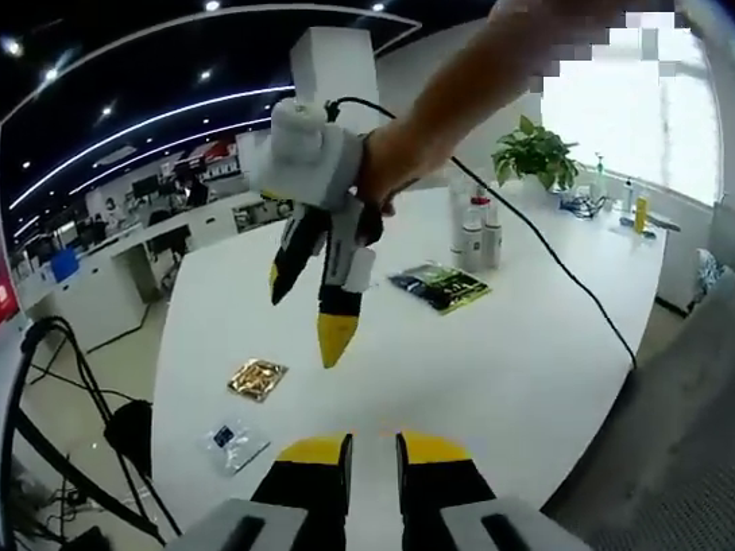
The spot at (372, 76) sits 254 cm from the camera.
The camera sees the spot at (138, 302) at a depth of 210 cm.
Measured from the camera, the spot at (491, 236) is 46 cm away.
